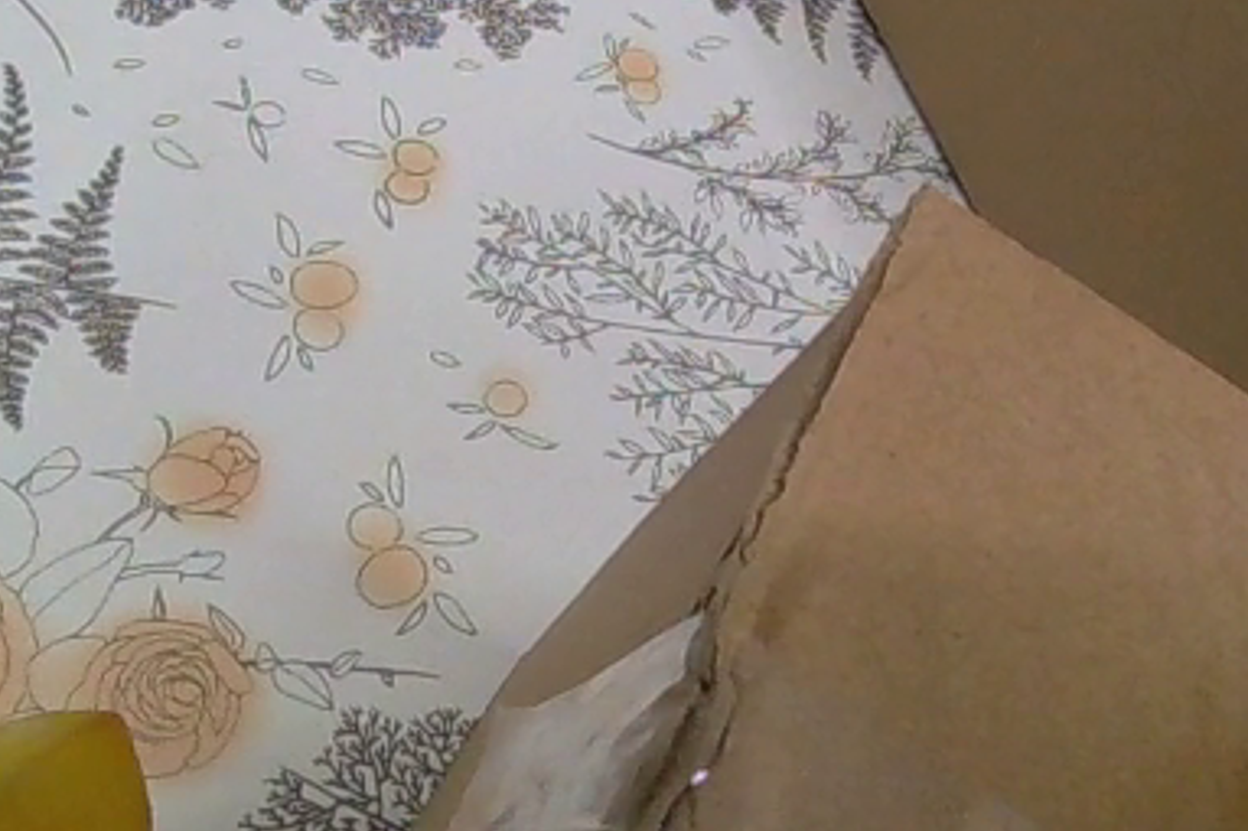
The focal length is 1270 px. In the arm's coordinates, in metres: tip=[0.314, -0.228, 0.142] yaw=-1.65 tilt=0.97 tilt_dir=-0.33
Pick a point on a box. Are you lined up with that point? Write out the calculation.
Box: pixel (936, 754)
Where the gripper would land if lowered vertically: (742, 763)
Error right in the image ≈ 0.009 m
Error up in the image ≈ -0.001 m
Image right, in the arm's axes = (cos(yaw), sin(yaw)) = (cos(-1.65), sin(-1.65)) = (-0.079, -0.997)
Image up, in the arm's axes = (-sin(yaw), cos(yaw)) = (0.997, -0.079)
Move = error right × image right + error up × image up = 0.009 × (-0.079, -0.997) + (-0.001) × (0.997, -0.079) = (-0.002, -0.009) m
New position = tip + move = (0.314, -0.228) + (-0.002, -0.009) = (0.312, -0.237) m
Distance to move = √((-0.002)² + (-0.009)²) = 0.009 m
Lined up (within 0.02 m)? 0.009 < 0.02, so yes
